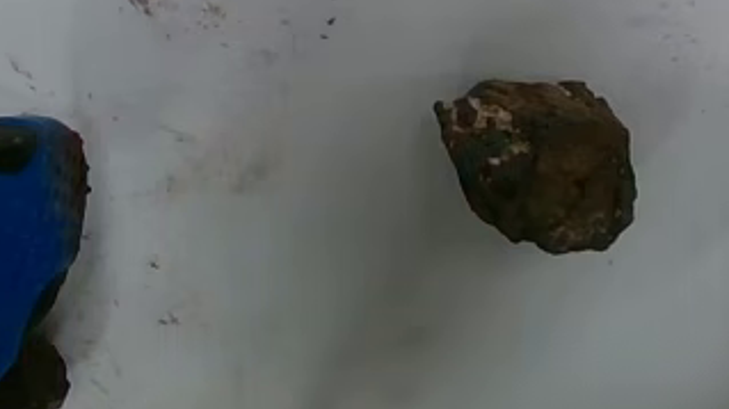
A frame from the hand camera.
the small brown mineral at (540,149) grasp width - 2.1cm
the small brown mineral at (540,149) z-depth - 10.4cm
